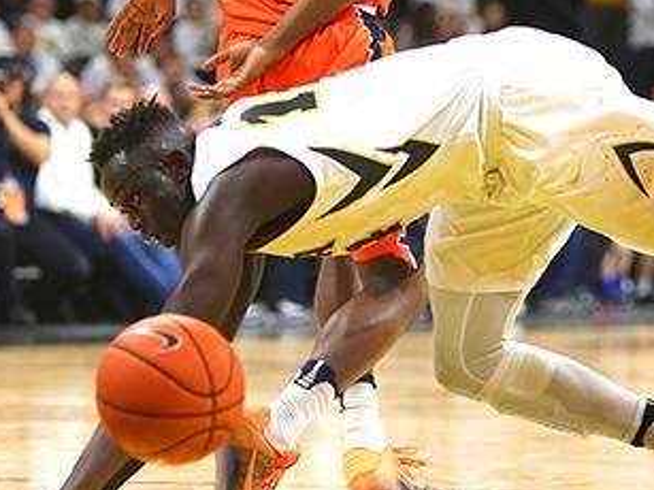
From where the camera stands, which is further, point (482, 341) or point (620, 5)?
point (620, 5)

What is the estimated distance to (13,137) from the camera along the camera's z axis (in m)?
15.0

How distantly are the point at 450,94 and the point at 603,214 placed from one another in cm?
47

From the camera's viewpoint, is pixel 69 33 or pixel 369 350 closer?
pixel 369 350

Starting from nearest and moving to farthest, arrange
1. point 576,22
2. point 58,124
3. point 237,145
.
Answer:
point 237,145
point 58,124
point 576,22

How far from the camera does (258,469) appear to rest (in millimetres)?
5535

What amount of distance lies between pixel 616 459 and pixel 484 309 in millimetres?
1975

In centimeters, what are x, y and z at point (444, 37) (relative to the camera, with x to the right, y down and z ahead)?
(90, -159, 1834)

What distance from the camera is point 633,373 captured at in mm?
11476

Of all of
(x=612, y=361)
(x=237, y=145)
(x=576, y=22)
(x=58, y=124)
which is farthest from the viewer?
(x=576, y=22)

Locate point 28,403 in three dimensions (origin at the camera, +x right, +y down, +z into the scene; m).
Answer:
(-1.17, 0.62, 9.52)

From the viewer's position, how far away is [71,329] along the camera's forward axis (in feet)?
48.7

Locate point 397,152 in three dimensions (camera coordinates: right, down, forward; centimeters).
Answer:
(16, -21, 535)

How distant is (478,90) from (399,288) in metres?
0.86

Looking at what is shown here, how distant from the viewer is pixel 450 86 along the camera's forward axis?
215 inches

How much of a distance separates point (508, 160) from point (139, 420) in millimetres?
1247

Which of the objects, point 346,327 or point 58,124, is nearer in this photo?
point 346,327

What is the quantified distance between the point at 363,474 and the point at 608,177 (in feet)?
3.19

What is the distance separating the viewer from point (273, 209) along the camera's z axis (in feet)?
17.2

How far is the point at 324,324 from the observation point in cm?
621

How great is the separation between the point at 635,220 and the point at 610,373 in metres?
6.00

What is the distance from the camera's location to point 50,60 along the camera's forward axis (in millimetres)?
16694

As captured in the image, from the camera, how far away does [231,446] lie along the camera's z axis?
548 cm
